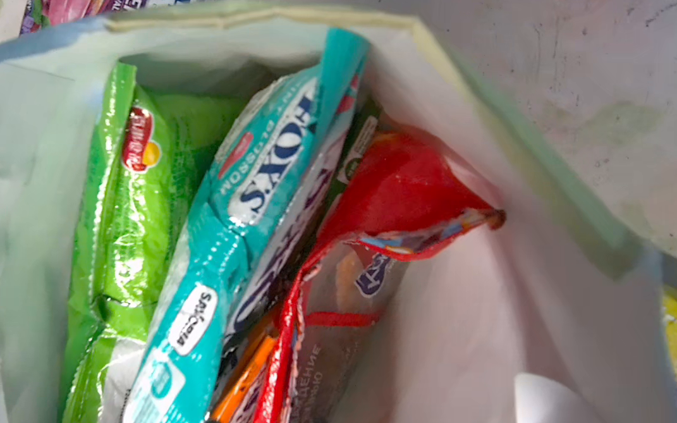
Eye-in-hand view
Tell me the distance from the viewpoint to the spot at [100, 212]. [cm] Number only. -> 12.6
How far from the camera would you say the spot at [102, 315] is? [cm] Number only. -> 14.6
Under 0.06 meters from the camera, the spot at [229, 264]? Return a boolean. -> false
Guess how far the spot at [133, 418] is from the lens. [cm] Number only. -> 12.8
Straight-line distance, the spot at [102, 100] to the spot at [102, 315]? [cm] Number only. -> 7.6
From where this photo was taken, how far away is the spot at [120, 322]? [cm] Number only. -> 14.5
